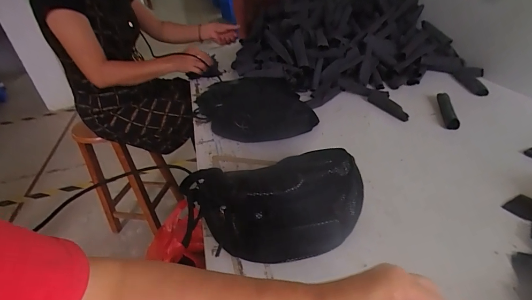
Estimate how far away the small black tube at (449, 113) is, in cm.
76.8
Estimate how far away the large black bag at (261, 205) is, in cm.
48.3
